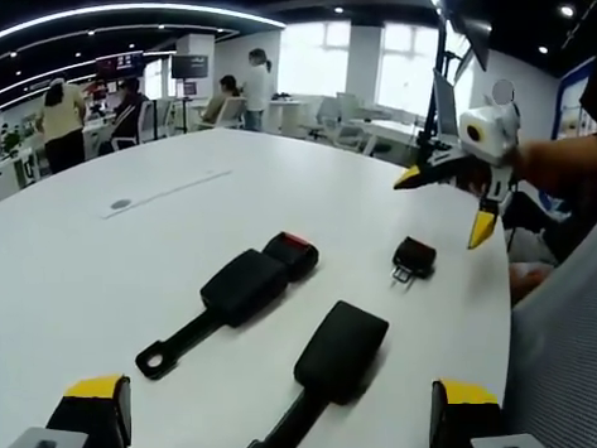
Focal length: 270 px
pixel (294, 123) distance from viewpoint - 420.4 cm
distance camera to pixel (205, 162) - 62.9 cm
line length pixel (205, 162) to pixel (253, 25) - 545.2 cm
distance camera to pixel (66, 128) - 130.2 cm
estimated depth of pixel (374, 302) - 25.9 cm
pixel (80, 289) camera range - 22.4 cm
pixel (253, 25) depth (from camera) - 433.5 cm
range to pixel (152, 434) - 11.9 cm
